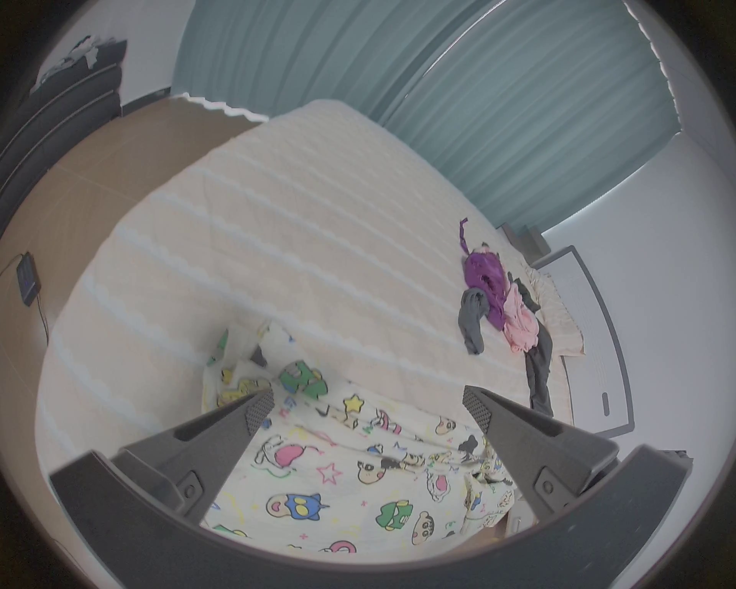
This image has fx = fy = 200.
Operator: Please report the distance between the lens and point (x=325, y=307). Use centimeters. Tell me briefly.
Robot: Point (x=325, y=307) lies at roughly 24.9 centimetres from the camera.
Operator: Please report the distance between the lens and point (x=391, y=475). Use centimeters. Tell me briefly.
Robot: Point (x=391, y=475) lies at roughly 17.5 centimetres from the camera.
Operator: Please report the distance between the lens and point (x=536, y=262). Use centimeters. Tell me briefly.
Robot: Point (x=536, y=262) lies at roughly 148.0 centimetres from the camera.
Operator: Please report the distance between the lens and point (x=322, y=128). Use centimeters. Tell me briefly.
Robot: Point (x=322, y=128) lies at roughly 48.8 centimetres from the camera.
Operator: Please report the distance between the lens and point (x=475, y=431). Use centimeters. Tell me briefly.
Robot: Point (x=475, y=431) lies at roughly 28.1 centimetres from the camera.
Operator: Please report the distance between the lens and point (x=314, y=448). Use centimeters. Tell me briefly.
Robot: Point (x=314, y=448) lies at roughly 15.7 centimetres from the camera.
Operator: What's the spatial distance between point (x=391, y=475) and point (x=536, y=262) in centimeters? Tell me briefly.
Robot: The direct distance between point (x=391, y=475) and point (x=536, y=262) works out to 207.3 centimetres.
